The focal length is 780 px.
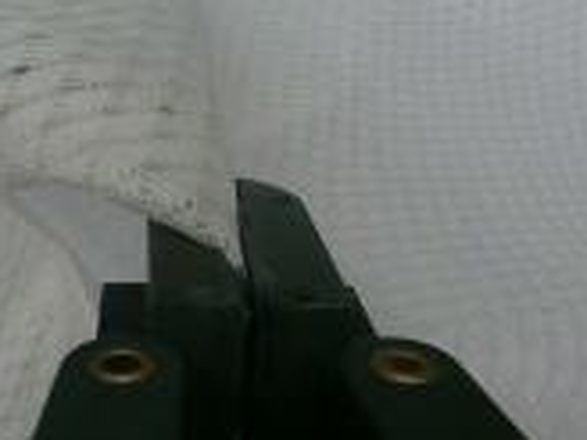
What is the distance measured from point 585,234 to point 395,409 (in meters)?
0.199

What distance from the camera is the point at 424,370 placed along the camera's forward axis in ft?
0.251

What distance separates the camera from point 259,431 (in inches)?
3.25

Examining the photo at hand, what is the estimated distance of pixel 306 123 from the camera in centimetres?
24.9

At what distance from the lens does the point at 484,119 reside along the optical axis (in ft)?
0.866

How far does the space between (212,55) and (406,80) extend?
0.208 feet

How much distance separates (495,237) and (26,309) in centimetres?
13.9

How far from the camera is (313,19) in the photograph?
0.265m

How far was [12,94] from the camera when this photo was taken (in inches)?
4.29

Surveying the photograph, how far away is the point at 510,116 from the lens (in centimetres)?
26.6

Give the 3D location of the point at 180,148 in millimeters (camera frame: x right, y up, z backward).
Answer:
(-16, 10, -110)

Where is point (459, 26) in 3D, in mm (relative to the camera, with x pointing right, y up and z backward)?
(55, 66, -276)

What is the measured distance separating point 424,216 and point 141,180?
15.4cm

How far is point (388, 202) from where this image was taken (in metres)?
0.244

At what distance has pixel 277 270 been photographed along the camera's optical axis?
0.286 feet

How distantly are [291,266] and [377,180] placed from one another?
161mm

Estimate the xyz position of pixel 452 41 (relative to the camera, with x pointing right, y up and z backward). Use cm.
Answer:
(5.2, 6.1, -27.4)

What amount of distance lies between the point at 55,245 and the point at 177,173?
4.55 inches
